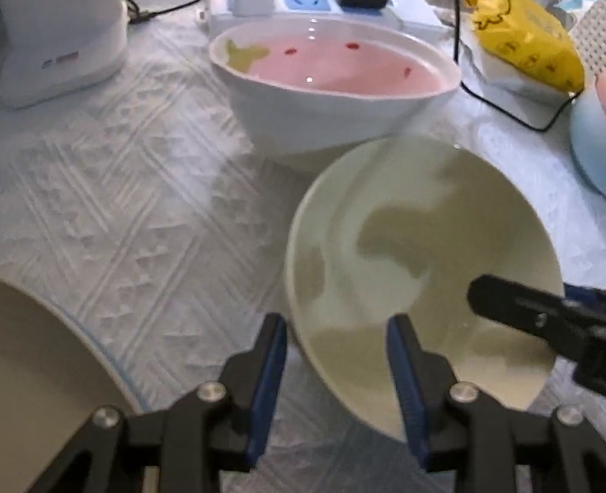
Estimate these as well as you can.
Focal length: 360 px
Please give distance of the cream bowl at column 418, row 256 from the spot at column 170, row 245. (Unit: mm)
125
Camera-to-yellow pack at column 523, row 33 range in mm?
215
Which of the cream bowl at column 418, row 256 and the spot at column 482, row 134 is at the greater distance from the camera?
spot at column 482, row 134
